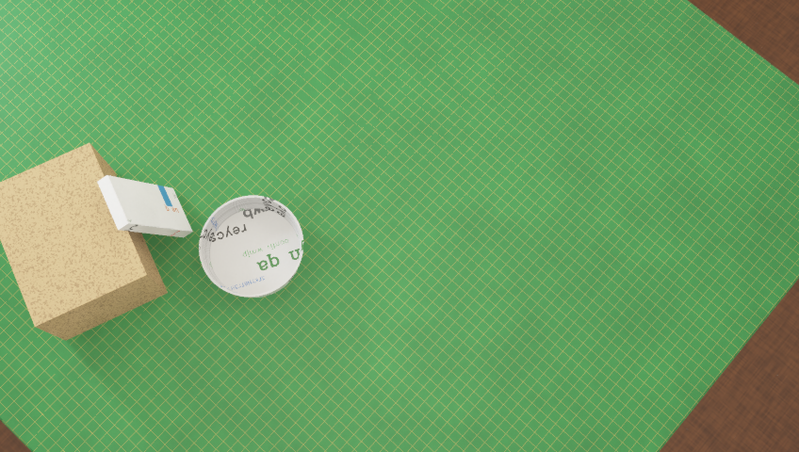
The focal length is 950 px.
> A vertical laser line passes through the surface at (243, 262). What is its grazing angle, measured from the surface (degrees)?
90
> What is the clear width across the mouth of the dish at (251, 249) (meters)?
0.087
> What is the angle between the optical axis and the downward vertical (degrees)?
15
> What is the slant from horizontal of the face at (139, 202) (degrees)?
67
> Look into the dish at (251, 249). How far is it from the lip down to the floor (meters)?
0.023
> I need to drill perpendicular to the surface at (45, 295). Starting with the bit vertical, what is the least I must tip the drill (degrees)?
0
